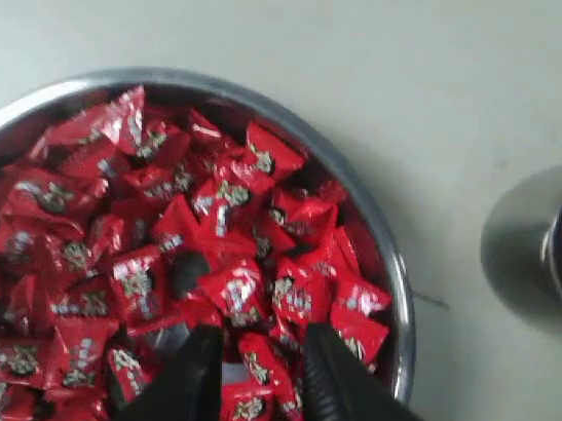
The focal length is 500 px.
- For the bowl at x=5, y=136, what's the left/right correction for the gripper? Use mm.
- Left by 116mm
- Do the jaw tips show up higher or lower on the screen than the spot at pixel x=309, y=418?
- Higher
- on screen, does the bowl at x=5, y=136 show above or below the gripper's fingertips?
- Above
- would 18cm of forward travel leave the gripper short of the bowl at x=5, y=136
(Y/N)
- N
